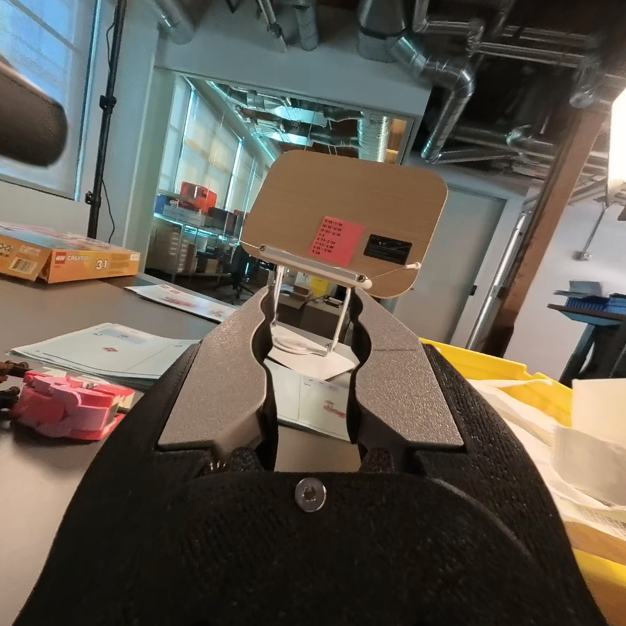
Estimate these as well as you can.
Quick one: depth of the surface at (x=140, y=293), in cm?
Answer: Maybe 53.5 centimetres.
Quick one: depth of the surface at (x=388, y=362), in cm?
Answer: Maybe 8.6 centimetres.
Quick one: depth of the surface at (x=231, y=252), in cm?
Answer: Maybe 488.1 centimetres.
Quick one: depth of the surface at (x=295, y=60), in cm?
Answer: Maybe 260.5 centimetres.
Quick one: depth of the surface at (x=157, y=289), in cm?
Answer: Maybe 60.8 centimetres.
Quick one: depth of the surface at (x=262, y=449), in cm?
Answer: Maybe 22.6 centimetres.
